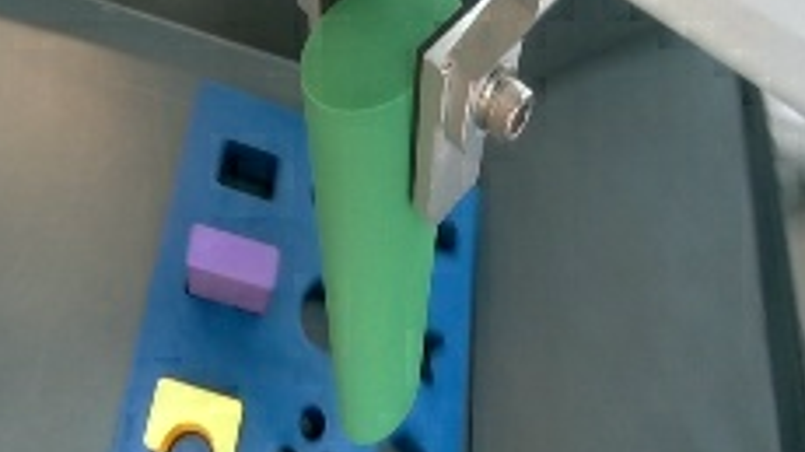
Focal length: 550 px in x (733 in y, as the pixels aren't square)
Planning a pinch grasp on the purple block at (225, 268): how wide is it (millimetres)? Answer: Around 53 mm, I'd say.
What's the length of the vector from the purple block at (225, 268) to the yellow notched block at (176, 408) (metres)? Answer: About 0.066 m.
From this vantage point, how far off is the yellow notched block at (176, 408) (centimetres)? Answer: Estimated at 30.2 cm.
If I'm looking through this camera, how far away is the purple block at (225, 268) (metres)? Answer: 0.328 m or so.
